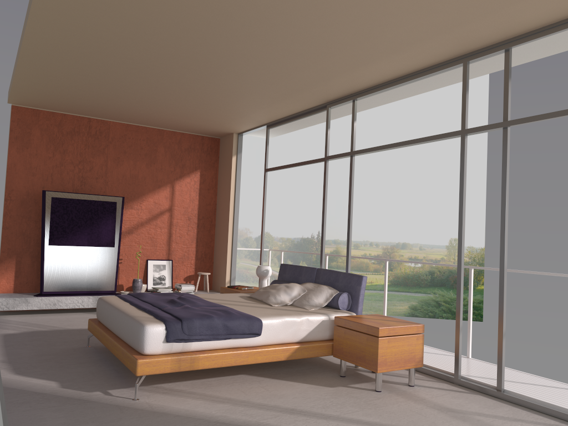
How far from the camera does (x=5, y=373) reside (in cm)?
431

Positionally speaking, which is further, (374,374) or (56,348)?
(56,348)

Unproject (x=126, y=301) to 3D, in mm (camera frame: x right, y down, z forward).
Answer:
(-1624, 911, 5063)

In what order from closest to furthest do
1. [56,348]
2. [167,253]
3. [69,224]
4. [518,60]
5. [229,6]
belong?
[229,6] < [518,60] < [56,348] < [69,224] < [167,253]

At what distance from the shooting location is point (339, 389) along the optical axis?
14.1ft

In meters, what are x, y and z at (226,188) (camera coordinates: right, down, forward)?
(-1.06, -0.44, 9.00)

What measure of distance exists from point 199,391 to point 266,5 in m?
3.19

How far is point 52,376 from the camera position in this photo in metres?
4.29

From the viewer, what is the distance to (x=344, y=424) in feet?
11.5

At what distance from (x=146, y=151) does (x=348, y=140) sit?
18.1 meters

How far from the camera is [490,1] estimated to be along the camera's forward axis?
147 inches

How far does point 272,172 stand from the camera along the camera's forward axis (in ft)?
85.3

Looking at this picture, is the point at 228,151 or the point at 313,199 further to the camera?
the point at 313,199

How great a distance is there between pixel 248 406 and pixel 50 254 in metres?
4.92

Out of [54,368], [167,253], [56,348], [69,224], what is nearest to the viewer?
[54,368]

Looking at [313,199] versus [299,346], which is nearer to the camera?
[299,346]

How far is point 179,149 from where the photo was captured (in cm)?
895

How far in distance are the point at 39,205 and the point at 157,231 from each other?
1.93 metres

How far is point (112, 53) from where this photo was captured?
5193 millimetres

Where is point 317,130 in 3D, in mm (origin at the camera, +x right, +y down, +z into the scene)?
(1761, -4323, 25815)

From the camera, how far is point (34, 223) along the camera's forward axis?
7.68 m

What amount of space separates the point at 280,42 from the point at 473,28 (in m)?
1.72

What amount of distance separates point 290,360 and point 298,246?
20.4 meters
